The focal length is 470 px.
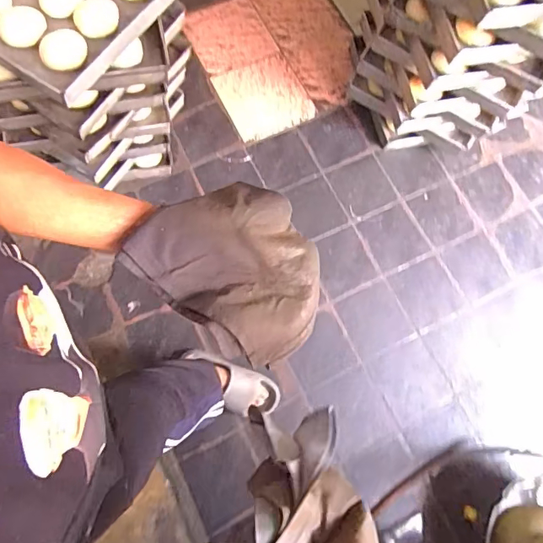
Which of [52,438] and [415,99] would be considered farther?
[415,99]

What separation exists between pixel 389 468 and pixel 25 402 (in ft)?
4.194

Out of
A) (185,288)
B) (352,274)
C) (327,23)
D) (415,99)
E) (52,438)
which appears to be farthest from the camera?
(327,23)

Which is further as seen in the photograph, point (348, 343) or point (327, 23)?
point (327, 23)

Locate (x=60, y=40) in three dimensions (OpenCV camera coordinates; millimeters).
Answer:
(-480, -526, 986)

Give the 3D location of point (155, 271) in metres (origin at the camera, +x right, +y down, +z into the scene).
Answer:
(-0.120, -0.001, 0.478)

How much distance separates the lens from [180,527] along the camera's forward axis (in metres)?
1.286

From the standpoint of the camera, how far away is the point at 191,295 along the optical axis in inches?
19.62

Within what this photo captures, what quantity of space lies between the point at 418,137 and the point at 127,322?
1.175 metres

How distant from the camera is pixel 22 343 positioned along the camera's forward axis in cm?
33.2

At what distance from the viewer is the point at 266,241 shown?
50.7 cm

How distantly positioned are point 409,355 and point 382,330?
0.363 ft

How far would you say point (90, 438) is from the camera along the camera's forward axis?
0.391 metres

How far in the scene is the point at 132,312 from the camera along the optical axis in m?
1.421

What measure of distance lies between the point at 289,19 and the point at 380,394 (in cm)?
143.1

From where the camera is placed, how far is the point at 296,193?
64.48 inches

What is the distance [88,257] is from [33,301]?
115.8 cm

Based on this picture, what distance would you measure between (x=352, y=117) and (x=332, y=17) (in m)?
0.464

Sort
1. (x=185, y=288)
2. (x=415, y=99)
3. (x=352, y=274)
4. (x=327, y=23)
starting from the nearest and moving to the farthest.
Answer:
(x=185, y=288)
(x=415, y=99)
(x=352, y=274)
(x=327, y=23)

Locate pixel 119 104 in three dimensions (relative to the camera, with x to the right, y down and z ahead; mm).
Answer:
(-395, -433, 1155)

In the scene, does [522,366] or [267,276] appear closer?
[267,276]

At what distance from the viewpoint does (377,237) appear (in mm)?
1603

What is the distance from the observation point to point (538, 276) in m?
1.726
